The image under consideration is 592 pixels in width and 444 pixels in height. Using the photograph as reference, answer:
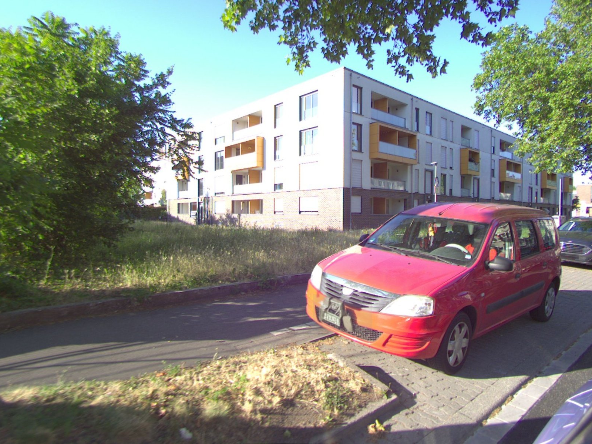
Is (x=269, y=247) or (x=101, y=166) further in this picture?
(x=269, y=247)

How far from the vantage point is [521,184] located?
56.8 metres

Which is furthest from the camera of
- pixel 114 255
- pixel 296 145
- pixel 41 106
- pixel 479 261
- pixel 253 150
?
pixel 253 150

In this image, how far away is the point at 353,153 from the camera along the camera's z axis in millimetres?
30040

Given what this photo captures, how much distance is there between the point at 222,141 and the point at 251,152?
712 centimetres

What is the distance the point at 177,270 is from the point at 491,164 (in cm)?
5082

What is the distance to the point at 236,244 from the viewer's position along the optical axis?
9.84 meters

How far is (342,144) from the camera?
29296 millimetres

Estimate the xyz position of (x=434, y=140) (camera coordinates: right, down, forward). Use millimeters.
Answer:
(14364, -8254, 38758)

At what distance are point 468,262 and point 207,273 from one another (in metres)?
4.61

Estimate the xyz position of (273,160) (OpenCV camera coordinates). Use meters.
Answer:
(-2.17, -5.78, 35.70)

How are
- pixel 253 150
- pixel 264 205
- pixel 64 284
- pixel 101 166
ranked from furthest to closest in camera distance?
pixel 253 150
pixel 264 205
pixel 101 166
pixel 64 284

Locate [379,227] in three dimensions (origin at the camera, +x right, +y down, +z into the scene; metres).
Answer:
(1.13, 0.07, 5.09)

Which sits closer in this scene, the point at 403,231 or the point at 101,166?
the point at 403,231

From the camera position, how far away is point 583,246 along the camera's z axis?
10.8 metres

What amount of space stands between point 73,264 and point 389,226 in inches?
301

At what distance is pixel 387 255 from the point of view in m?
4.09

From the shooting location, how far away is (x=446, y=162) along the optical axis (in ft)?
134

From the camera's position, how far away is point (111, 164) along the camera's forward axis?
26.6 ft

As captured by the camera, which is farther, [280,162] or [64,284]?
[280,162]

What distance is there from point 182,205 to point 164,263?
47.2 meters

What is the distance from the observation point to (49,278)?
6555 millimetres

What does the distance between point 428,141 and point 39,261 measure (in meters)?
36.8
